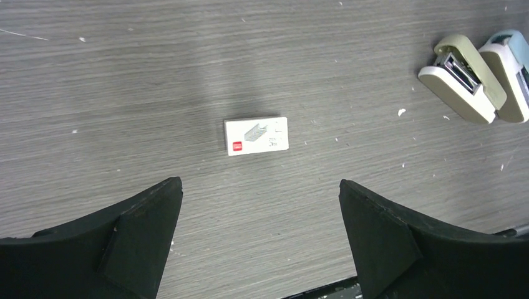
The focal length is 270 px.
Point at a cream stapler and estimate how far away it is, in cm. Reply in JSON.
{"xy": [460, 79], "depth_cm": 27.8}
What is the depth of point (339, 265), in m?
0.316
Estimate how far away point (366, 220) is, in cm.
10.9
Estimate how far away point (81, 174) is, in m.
0.225
